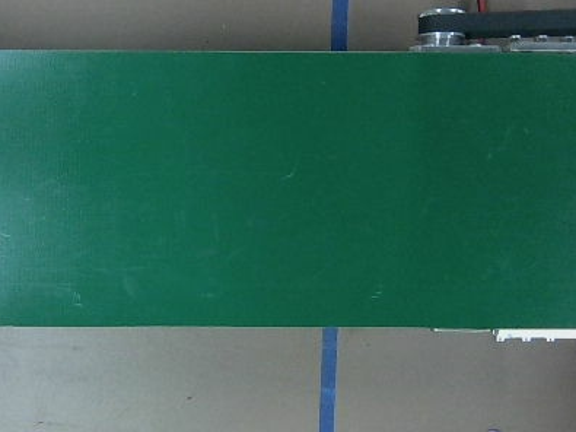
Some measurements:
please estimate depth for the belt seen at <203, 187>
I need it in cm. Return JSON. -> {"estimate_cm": 36}
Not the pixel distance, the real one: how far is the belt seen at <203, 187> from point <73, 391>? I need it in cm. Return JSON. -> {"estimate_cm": 18}
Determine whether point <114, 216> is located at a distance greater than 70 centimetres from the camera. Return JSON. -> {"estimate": false}
